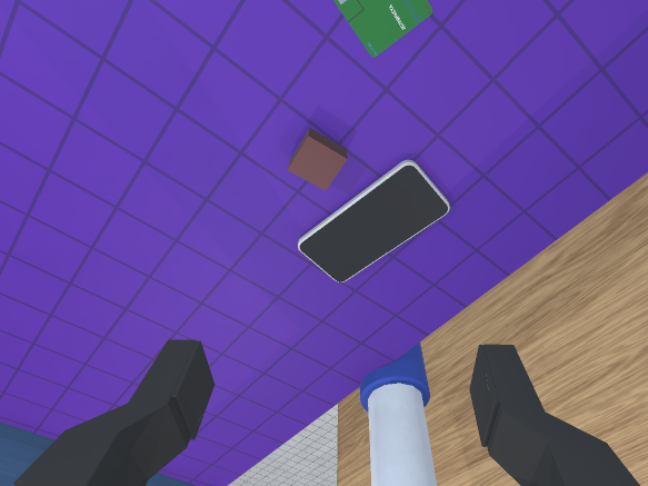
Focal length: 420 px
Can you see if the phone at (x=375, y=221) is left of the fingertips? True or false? false
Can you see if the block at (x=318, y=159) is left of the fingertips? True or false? true
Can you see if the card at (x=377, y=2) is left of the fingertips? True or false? false
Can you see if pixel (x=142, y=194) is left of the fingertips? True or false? true
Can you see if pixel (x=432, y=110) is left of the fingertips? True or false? false
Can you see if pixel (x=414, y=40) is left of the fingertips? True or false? false
